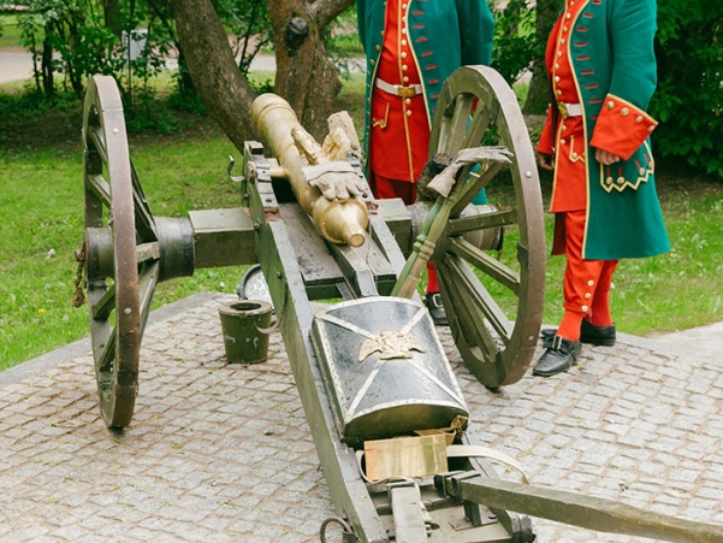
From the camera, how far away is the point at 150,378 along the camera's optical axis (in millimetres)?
5620

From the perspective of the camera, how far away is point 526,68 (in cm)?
932

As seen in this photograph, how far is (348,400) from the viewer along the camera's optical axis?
373 centimetres

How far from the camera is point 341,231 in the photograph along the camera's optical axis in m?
4.35

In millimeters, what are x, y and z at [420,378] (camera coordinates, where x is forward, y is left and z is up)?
(3762, -181, -328)

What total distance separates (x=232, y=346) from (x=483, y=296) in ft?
4.41

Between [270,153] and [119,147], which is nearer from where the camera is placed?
[119,147]

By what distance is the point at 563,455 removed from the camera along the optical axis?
462cm

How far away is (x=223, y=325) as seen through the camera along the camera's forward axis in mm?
5766

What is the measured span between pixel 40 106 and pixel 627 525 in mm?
11756

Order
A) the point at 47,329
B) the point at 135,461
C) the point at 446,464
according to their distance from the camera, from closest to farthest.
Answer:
the point at 446,464 → the point at 135,461 → the point at 47,329

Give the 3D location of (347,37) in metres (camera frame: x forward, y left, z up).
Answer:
(16.99, 0.20, 3.25)

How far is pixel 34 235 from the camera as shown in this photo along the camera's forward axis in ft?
28.8

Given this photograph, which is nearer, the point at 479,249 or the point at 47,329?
the point at 479,249

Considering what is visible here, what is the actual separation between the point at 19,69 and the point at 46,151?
6304 mm

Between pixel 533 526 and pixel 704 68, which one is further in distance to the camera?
pixel 704 68

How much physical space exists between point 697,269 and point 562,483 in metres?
3.48

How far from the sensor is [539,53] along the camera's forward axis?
9.21 meters

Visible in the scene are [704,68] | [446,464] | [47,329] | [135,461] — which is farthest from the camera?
[704,68]

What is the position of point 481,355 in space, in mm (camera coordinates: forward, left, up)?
(5128, -503, -352)

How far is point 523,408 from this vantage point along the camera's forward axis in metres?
5.08

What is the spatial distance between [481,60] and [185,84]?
8.54m

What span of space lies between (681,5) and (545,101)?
9.54ft
